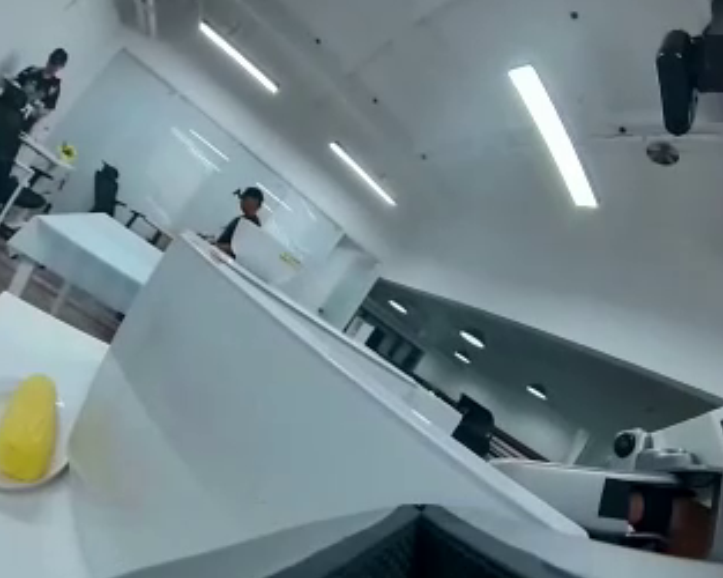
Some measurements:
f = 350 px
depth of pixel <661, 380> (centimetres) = 235
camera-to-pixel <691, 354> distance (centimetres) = 221
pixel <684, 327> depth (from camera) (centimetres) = 236
